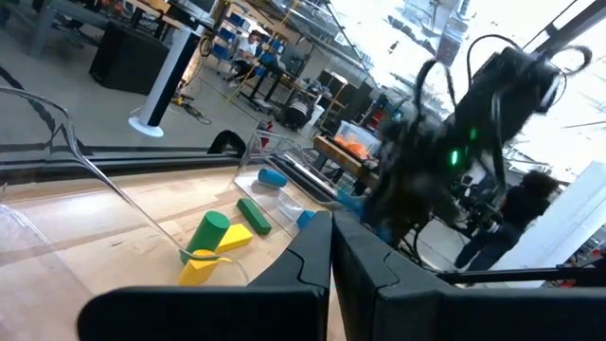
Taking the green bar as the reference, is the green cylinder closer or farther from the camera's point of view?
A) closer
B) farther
A
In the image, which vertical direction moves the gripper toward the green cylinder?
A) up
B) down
B
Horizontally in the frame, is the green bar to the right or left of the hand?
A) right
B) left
B
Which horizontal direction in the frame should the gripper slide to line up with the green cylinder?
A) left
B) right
A
